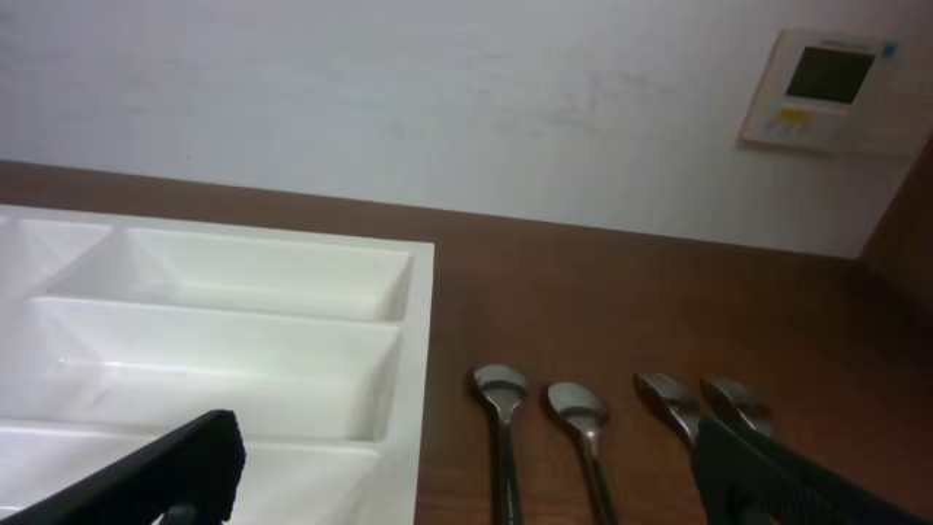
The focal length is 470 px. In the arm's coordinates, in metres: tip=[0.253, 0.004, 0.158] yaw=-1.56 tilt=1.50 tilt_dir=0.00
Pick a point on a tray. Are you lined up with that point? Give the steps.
Tray: pixel (172, 318)
Going straight down, the gripper lands: below the image
Offset right in the image ≈ -0.181 m
Offset up in the image ≈ 0.188 m
Image right, in the arm's axes = (cos(yaw), sin(yaw)) = (cos(-1.56), sin(-1.56)) = (0.011, -1.000)
Image up, in the arm's axes = (-sin(yaw), cos(yaw)) = (1.000, 0.011)
Move = offset right × image right + offset up × image up = -0.181 × (0.011, -1.000) + 0.188 × (1.000, 0.011) = (0.186, 0.183) m
Goal = tip + move = (0.253, 0.004) + (0.186, 0.183) = (0.439, 0.187) m
Distance to move = √(0.186² + 0.183²) = 0.261 m
Lined up (within 0.02 m)? 0.261 ≥ 0.02, so no
